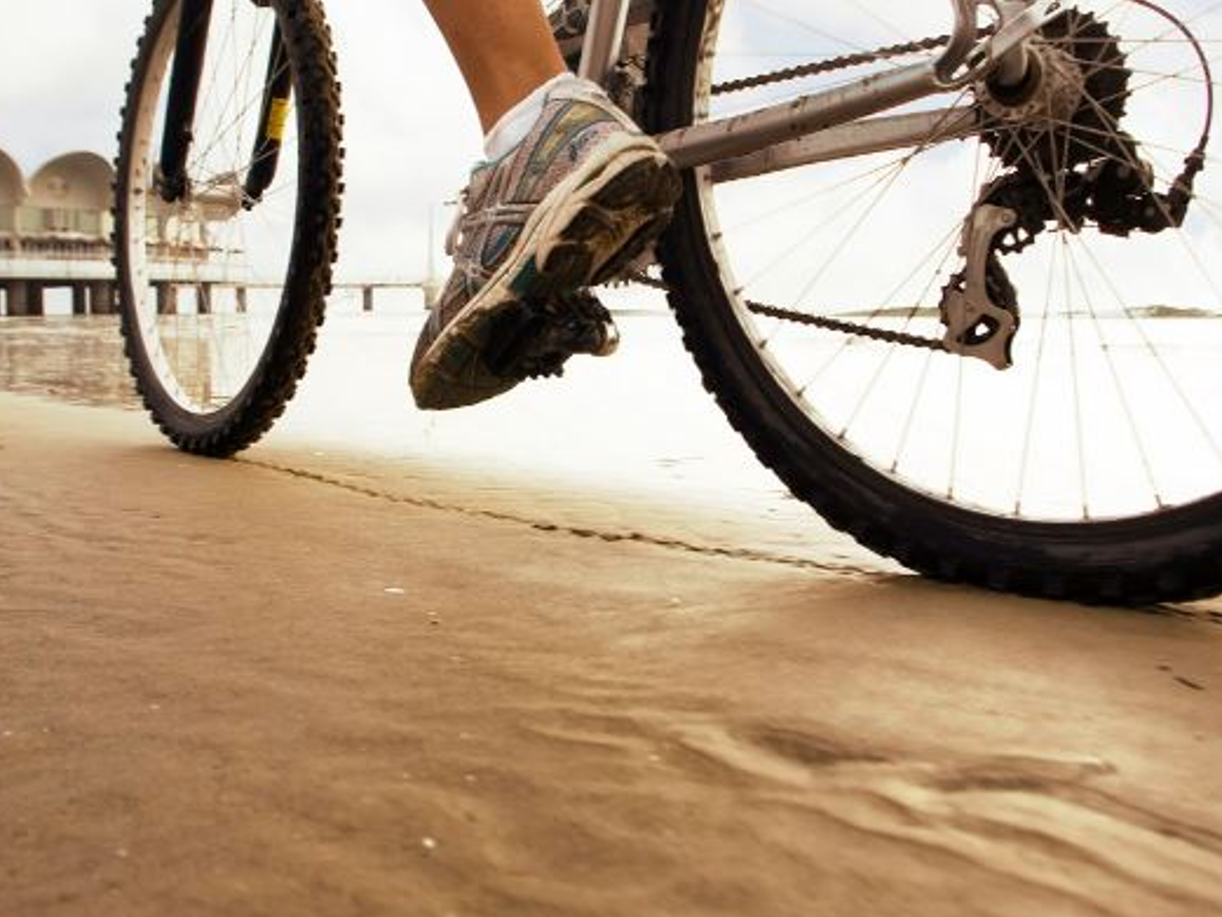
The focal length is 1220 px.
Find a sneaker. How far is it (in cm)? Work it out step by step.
Position in the image: (540, 247)
Edge pixels: (435, 406), (625, 116)
Size in the image = √((625 − 435)² + (406 − 116)²) = 347 px
Physical size ≈ 22.8 cm
Distance from the camera = focal length × physical size ÷ size in the image = 1220 × 22.8 ÷ 347 = 80.2 cm
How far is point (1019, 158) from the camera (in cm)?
81.7
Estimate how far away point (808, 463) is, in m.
0.872
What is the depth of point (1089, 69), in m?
0.786
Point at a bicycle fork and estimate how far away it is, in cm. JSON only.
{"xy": [202, 3], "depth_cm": 145.9}
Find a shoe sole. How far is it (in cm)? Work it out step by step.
Position in the image: (552, 268)
Edge pixels: (418, 404), (664, 155)
Size in the image = √((664 − 418)² + (404 − 155)²) = 350 px
Physical size ≈ 22.5 cm
Distance from the camera = focal length × physical size ÷ size in the image = 1220 × 22.5 ÷ 350 = 78.4 cm
